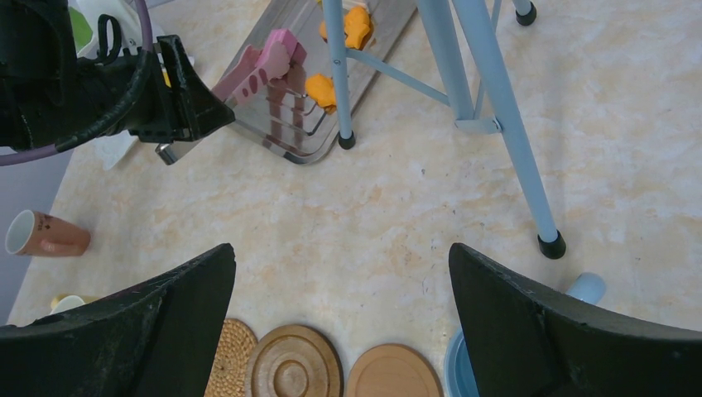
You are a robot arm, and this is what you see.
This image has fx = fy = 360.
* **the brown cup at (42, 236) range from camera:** 53.0 cm
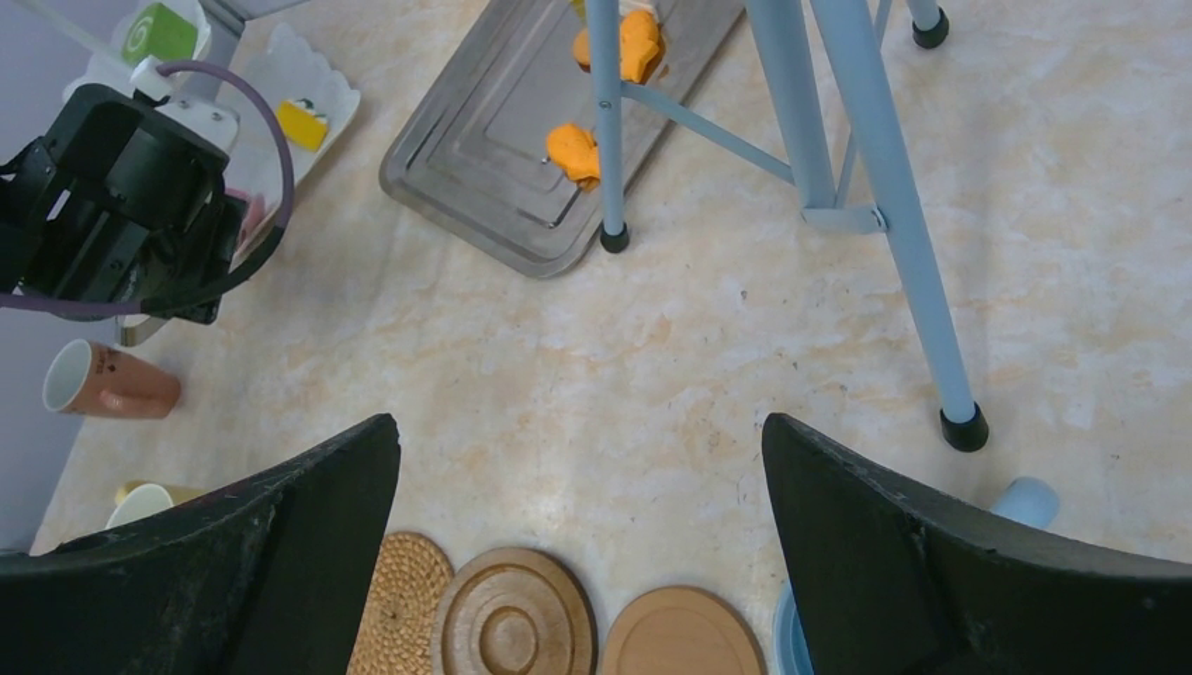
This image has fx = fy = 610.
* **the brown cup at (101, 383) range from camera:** 54.1 cm
